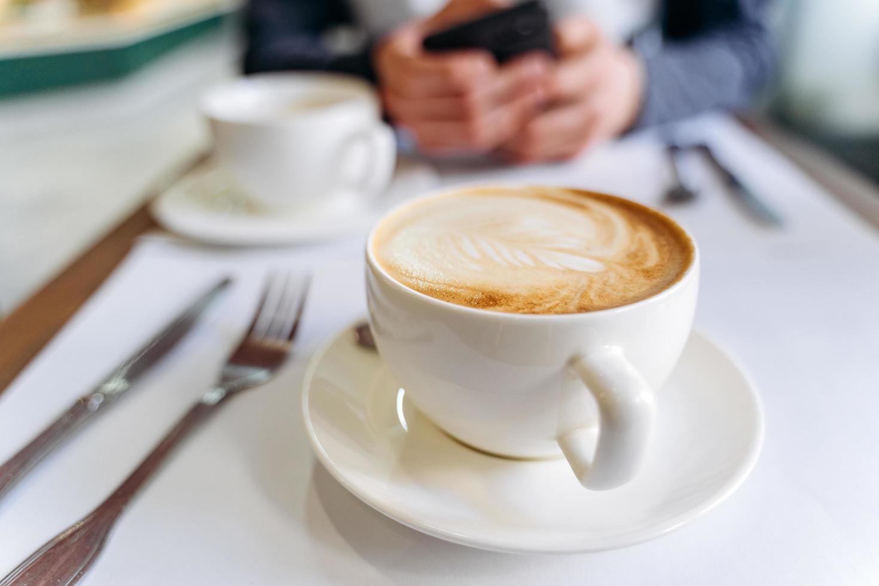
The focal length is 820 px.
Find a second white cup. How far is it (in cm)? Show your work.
Pixel: (301, 138)
Endpoints: (203, 112), (394, 157)
Size in the image = sqrt((394 - 203)^2 + (157 - 112)^2) = 196 px
Real size ≈ 12.0 cm
Depth = focal length * real size / size in the image = 820 * 12.0 / 196 = 50.2 cm
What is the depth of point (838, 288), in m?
0.414
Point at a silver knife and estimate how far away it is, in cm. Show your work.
Pixel: (742, 192)
Endpoints: (697, 145), (777, 226)
Size in the image = sqrt((777 - 697)^2 + (226 - 145)^2) = 114 px
Real size ≈ 6.9 cm
Depth = focal length * real size / size in the image = 820 * 6.9 / 114 = 49.6 cm
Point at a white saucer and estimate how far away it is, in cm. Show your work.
Pixel: (531, 488)
Endpoints: (316, 453), (753, 464)
Size in the image = sqrt((753 - 316)^2 + (464 - 453)^2) = 437 px
Real size ≈ 15.5 cm
Depth = focal length * real size / size in the image = 820 * 15.5 / 437 = 29.1 cm
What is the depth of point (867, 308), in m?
0.398
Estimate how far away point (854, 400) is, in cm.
33.8
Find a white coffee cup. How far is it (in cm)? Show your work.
Pixel: (535, 372)
Endpoints: (377, 342), (656, 390)
Size in the image = sqrt((656 - 377)^2 + (390 - 342)^2) = 283 px
Real size ≈ 9.7 cm
Depth = focal length * real size / size in the image = 820 * 9.7 / 283 = 28.1 cm
